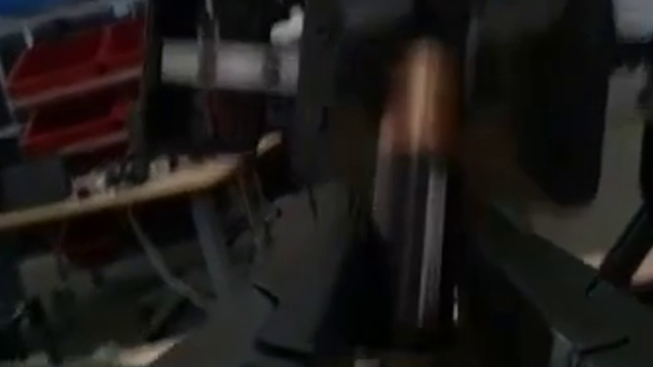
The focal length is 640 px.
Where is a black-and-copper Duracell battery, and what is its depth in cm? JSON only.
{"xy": [421, 107], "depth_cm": 10.3}
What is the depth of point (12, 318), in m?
2.148
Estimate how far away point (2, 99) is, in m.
3.923
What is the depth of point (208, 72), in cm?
19.3
